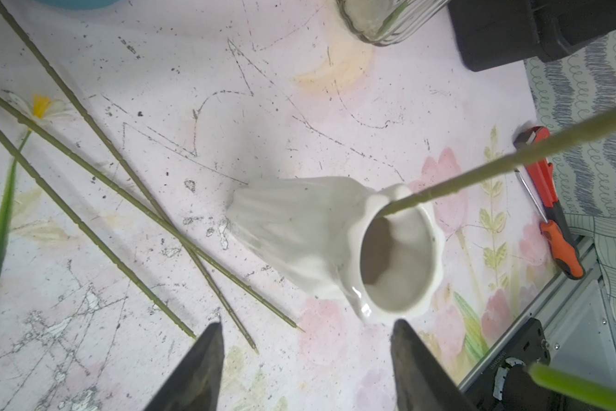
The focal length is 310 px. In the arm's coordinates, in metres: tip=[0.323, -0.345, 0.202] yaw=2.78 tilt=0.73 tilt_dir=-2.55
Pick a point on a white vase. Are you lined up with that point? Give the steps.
White vase: at (302, 230)
Spot straight below the gripper: (207, 252)
Error right in the image ≈ 0.016 m
Error up in the image ≈ 0.028 m
Image right, in the arm's axes = (cos(yaw), sin(yaw)) = (cos(2.78), sin(2.78)) = (-0.935, 0.354)
Image up, in the arm's axes = (-sin(yaw), cos(yaw)) = (-0.354, -0.935)
Move = error right * image right + error up * image up = 0.016 * (-0.935, 0.354) + 0.028 * (-0.354, -0.935) = (-0.025, -0.021) m
New position = tip + move = (0.323, -0.345) + (-0.025, -0.021) = (0.298, -0.366) m
Length of the move = sqrt((-0.025)^2 + (-0.021)^2) = 0.033 m
Lined up (within 0.02 m)? 0.033 >= 0.02, so no
